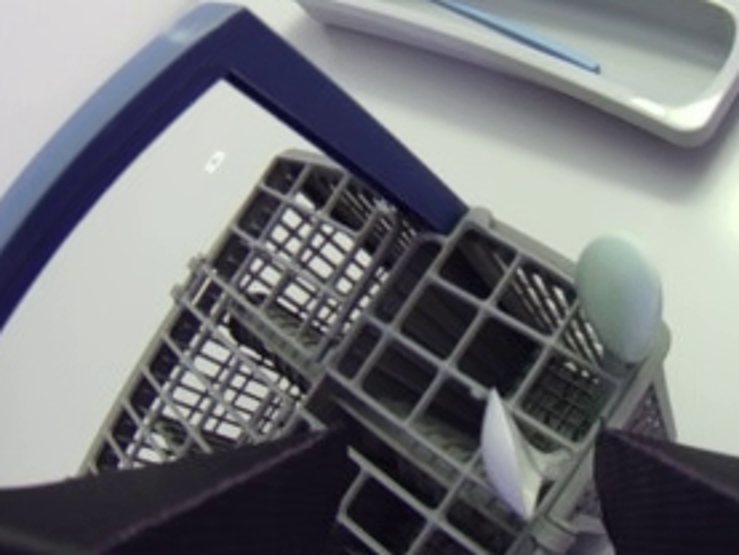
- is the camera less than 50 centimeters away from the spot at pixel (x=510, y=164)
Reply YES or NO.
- YES
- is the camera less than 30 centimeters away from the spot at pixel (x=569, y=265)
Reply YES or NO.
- YES
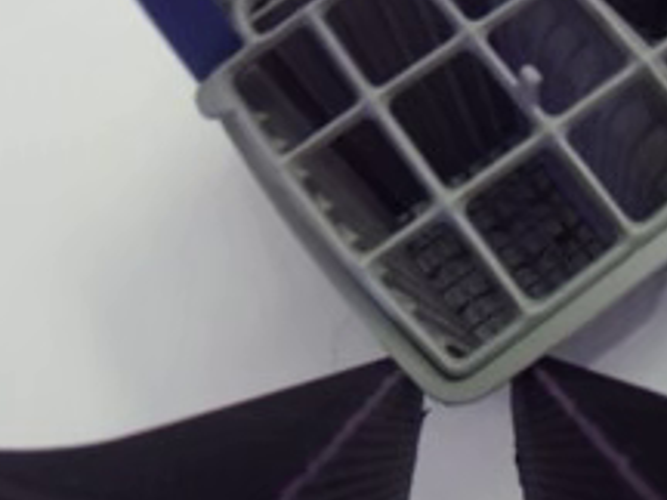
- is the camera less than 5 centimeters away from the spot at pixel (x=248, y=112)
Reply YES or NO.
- NO
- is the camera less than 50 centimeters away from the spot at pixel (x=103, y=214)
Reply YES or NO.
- YES
